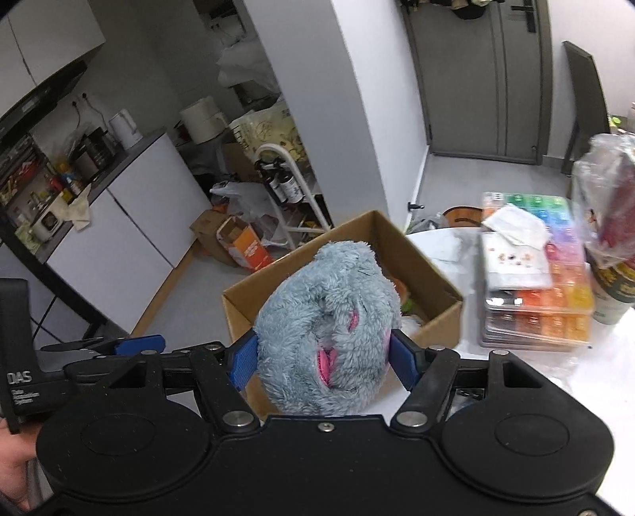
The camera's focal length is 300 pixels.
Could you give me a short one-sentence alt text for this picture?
A black gripper with blue-tipped jaws holds a fluffy grey-blue item over an open cardboard box on a white table, with a kitchen area behind.
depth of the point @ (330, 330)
approximately 0.12 m
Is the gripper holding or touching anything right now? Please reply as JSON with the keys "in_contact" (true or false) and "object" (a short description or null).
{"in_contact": true, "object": "fluffy grey-blue item with bits of pink"}
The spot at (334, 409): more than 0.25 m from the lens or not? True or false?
false
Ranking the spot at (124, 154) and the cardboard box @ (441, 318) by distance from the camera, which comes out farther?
the spot at (124, 154)
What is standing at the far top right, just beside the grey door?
A dark chair
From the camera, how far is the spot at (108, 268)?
approximately 1.21 m
